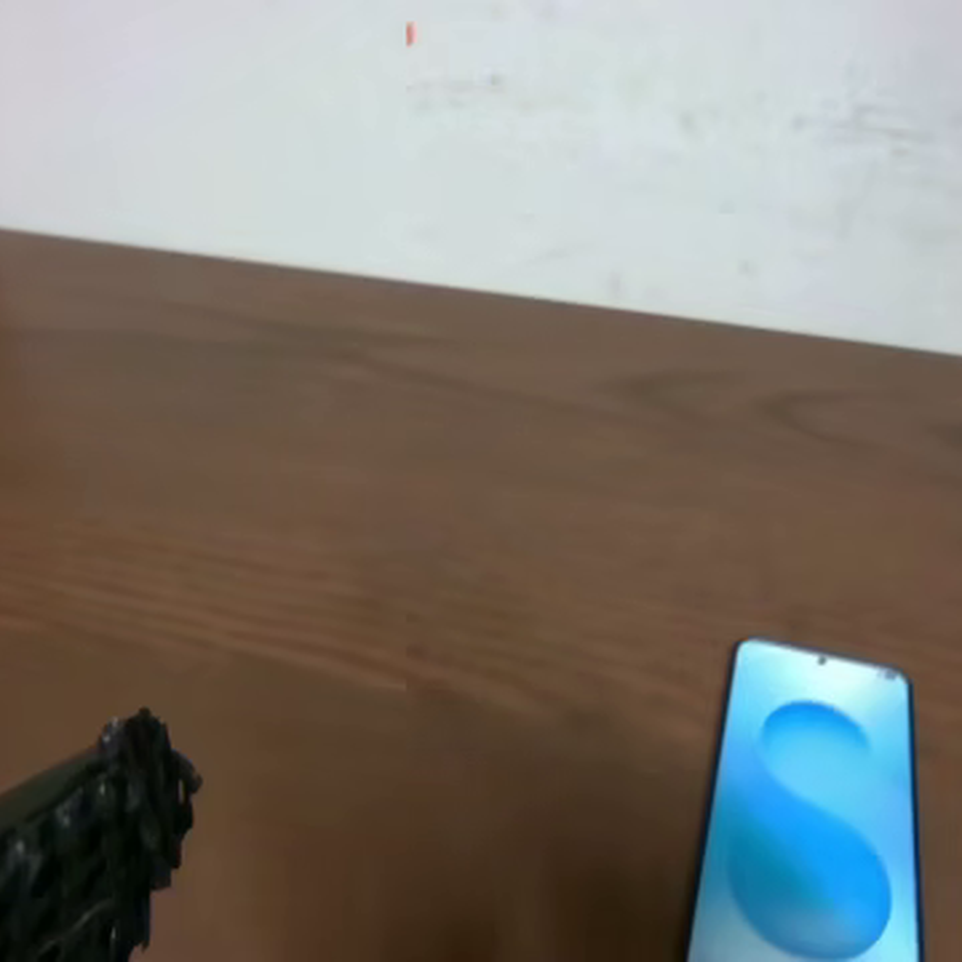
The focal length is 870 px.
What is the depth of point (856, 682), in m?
0.36
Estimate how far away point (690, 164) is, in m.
0.55
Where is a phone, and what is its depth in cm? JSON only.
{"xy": [805, 877], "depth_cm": 29.2}
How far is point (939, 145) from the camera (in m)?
0.53
